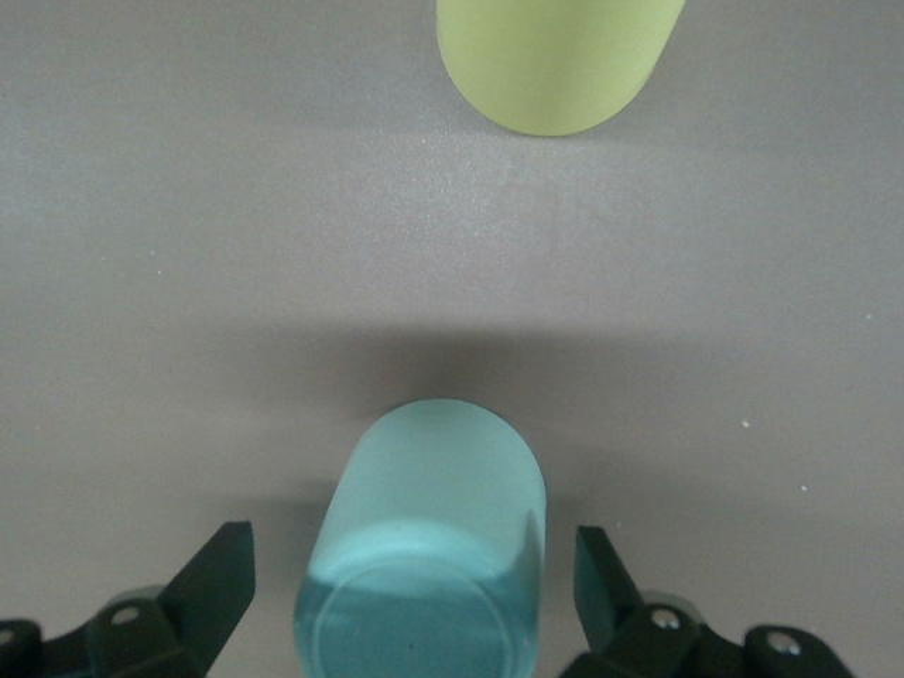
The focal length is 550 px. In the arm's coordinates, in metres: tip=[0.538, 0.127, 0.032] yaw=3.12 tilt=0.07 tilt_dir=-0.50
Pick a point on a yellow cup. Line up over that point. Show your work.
Yellow cup: at (558, 55)
Going straight down, the gripper lands at: (419, 540)
Error right in the image ≈ 0.040 m
Error up in the image ≈ 0.134 m
Image right, in the arm's axes = (cos(yaw), sin(yaw)) = (cos(3.12), sin(3.12)) = (-1.000, 0.022)
Image up, in the arm's axes = (-sin(yaw), cos(yaw)) = (-0.022, -1.000)
Move = error right × image right + error up × image up = 0.040 × (-1.000, 0.022) + 0.134 × (-0.022, -1.000) = (-0.043, -0.133) m
New position = tip + move = (0.538, 0.127) + (-0.043, -0.133) = (0.495, -0.006) m
Length of the move = √((-0.043)² + (-0.133)²) = 0.140 m
Lined up to begin with (within 0.02 m)? 0.140 ≥ 0.02, so no
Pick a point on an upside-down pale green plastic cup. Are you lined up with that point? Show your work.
Upside-down pale green plastic cup: at (423, 552)
Going straight down, the gripper lands at: (419, 540)
Error right in the image ≈ 0.007 m
Error up in the image ≈ 0.019 m, ignoring height (the point only appears below the landing spot because of the viewpoint)
Image right, in the arm's axes = (cos(yaw), sin(yaw)) = (cos(3.12), sin(3.12)) = (-1.000, 0.022)
Image up, in the arm's axes = (-sin(yaw), cos(yaw)) = (-0.022, -1.000)
Move = error right × image right + error up × image up = 0.007 × (-1.000, 0.022) + 0.019 × (-0.022, -1.000) = (-0.007, -0.019) m
New position = tip + move = (0.538, 0.127) + (-0.007, -0.019) = (0.531, 0.108) m
Length of the move = √((-0.007)² + (-0.019)²) = 0.02025 m
Lined up (within 0.02 m)? 0.02025 ≥ 0.02, so no
